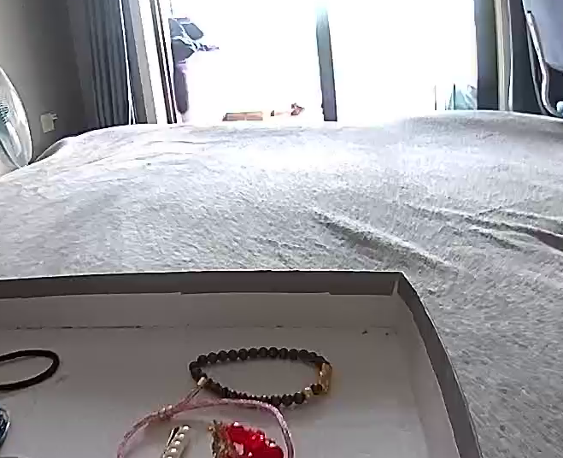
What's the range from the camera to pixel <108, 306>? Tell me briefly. I'd estimate 31.4cm.
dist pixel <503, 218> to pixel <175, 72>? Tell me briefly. It's about 261.1cm.
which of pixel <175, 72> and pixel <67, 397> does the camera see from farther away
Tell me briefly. I think pixel <175, 72>.
